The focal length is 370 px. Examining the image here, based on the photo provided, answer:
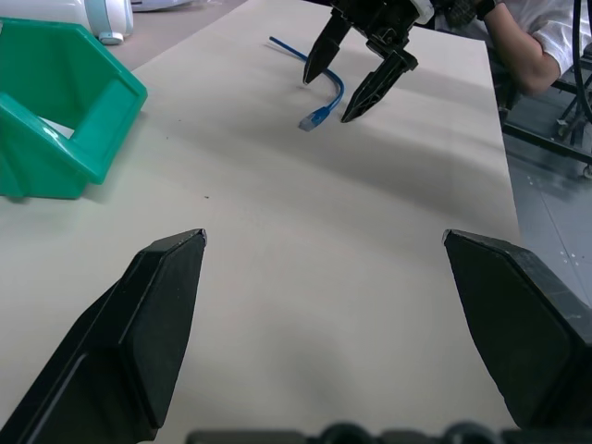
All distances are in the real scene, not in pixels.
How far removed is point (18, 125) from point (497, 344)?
231 millimetres

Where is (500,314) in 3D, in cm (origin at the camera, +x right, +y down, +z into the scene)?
(4.3, 1.9, 7.6)

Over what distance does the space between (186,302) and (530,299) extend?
0.073 meters

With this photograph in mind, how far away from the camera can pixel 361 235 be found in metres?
0.250

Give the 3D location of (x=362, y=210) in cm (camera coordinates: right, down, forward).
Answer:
(4.8, -1.0, 26.9)

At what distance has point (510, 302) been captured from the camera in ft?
0.240

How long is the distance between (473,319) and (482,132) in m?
0.344

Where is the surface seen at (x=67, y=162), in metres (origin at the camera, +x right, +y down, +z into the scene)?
(-0.131, -0.035, 0.208)

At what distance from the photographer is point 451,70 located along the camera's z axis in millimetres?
479

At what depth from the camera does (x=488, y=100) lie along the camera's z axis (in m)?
0.430

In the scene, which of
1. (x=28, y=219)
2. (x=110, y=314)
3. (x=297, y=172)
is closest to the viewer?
(x=110, y=314)

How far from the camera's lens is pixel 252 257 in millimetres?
224

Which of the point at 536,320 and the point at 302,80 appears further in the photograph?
the point at 302,80

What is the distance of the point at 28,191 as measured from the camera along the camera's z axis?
23.0 cm

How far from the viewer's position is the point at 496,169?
33.0cm

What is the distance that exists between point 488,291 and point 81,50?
0.305 meters

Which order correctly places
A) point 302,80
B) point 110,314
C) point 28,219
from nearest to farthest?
1. point 110,314
2. point 28,219
3. point 302,80

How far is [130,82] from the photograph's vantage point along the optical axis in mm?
283

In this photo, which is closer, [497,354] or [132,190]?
[497,354]

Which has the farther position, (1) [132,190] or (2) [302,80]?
(2) [302,80]

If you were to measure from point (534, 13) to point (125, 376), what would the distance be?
4.047 feet

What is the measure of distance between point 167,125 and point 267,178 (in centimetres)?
10.9

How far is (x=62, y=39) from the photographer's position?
10.14 inches
